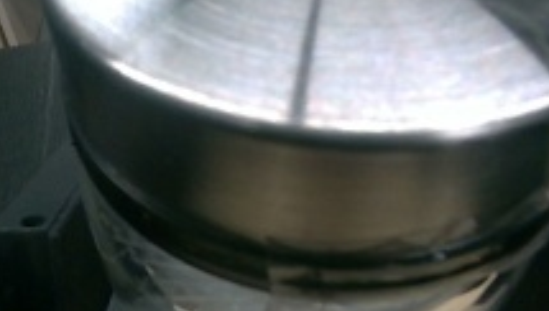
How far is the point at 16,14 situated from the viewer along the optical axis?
1472mm

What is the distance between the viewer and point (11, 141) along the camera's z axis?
22.9cm

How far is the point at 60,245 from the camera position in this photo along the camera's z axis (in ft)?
0.232

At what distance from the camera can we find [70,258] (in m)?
0.074

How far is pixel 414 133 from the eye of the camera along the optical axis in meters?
0.044

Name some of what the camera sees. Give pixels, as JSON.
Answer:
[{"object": "jar", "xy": [343, 131]}]
